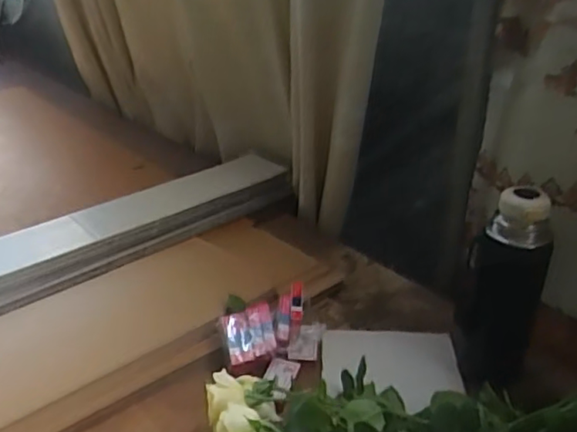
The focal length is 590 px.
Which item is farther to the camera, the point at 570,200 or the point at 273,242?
the point at 273,242

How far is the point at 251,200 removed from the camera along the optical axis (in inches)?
44.20

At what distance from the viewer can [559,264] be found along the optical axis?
0.768 metres

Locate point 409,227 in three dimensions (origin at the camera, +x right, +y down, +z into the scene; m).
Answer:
(0.201, 0.020, 0.986)

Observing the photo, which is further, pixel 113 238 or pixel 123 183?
pixel 123 183

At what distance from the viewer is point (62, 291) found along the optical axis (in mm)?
867

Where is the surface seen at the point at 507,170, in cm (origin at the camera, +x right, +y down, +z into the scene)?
(28.6, -6.0, 77.4)

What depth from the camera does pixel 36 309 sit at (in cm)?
81.6

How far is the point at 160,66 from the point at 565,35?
0.939 meters

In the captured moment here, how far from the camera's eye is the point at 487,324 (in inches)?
29.40

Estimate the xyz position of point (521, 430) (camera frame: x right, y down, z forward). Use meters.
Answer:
(0.235, 0.216, 0.597)

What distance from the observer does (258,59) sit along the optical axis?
1.141 meters

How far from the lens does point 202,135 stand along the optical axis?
138.4cm

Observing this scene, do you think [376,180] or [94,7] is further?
[94,7]

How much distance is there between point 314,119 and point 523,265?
517mm

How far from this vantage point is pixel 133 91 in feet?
4.899

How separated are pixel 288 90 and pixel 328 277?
41.1 centimetres

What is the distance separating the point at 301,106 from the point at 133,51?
1.621ft

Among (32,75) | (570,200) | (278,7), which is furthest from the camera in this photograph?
(32,75)

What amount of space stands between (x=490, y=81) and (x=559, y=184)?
167 millimetres

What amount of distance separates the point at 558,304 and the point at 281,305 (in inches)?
14.32

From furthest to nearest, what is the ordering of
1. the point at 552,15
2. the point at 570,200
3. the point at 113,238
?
the point at 113,238, the point at 570,200, the point at 552,15

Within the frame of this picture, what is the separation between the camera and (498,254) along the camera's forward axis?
72.4cm
